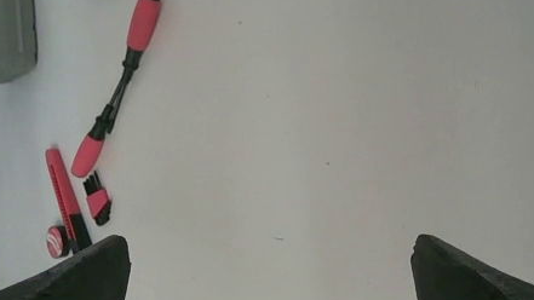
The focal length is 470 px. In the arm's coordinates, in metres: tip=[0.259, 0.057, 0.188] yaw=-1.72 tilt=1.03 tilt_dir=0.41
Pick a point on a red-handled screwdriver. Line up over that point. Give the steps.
Red-handled screwdriver: pixel (148, 5)
Going straight down, the gripper lands at: (465, 198)
Gap right in the picture ≈ -0.292 m
Gap up in the picture ≈ 0.164 m
Picture right, in the arm's axes = (cos(yaw), sin(yaw)) = (cos(-1.72), sin(-1.72)) = (-0.149, -0.989)
Picture up, in the arm's axes = (-sin(yaw), cos(yaw)) = (0.989, -0.149)
Move = gap right * picture right + gap up * picture up = -0.292 * (-0.149, -0.989) + 0.164 * (0.989, -0.149) = (0.206, 0.264) m
New position = tip + move = (0.259, 0.057) + (0.206, 0.264) = (0.465, 0.321) m
Distance to move = sqrt(0.206^2 + 0.264^2) = 0.335 m
Already lined up (within 0.02 m)? 0.335 >= 0.02, so no
